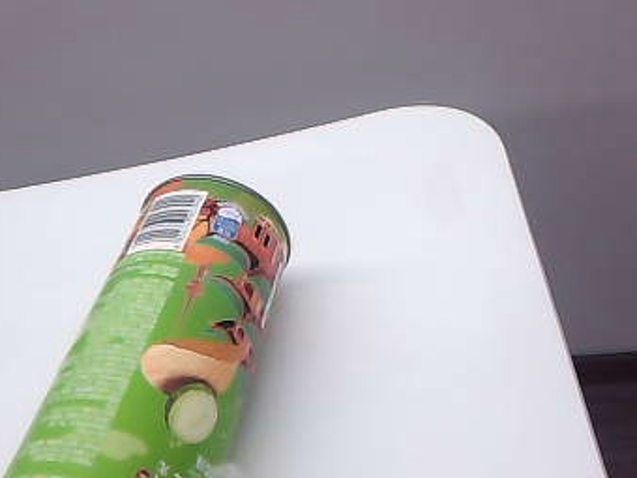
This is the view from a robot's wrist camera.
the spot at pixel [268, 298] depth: 34.5 cm.
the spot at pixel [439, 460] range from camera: 31.9 cm.
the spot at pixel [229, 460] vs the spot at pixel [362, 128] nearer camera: The spot at pixel [229, 460].
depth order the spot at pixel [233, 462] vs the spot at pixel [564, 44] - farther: The spot at pixel [564, 44].
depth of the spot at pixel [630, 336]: 107.0 cm.
